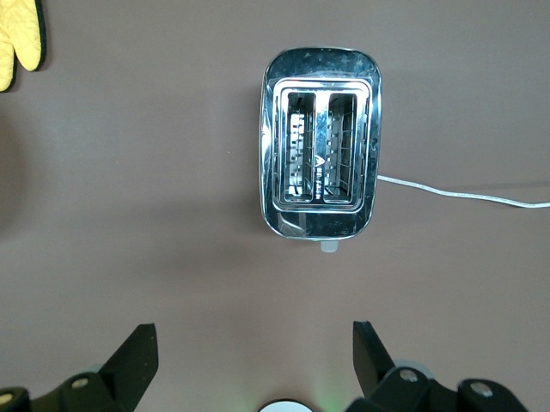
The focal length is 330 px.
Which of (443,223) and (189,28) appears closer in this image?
(189,28)

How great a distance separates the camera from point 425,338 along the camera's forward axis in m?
0.667

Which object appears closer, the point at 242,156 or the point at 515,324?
the point at 242,156

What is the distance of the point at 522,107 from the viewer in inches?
22.89

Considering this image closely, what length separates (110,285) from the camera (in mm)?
662

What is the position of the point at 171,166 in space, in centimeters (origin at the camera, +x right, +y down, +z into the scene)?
(-19.6, -7.7, 61.6)

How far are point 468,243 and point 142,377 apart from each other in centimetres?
64.9

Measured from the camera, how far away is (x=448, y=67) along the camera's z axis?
573 millimetres

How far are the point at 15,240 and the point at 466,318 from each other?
0.904m

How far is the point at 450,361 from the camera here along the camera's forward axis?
2.214 feet

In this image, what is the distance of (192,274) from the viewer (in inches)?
25.77

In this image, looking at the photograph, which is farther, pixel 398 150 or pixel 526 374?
pixel 526 374

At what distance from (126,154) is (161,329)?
0.357 metres

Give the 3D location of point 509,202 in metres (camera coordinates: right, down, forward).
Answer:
(0.430, -0.008, 0.611)

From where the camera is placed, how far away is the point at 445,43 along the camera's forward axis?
56.6cm

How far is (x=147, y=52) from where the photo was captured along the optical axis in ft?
1.907

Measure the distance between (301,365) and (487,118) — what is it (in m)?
0.593
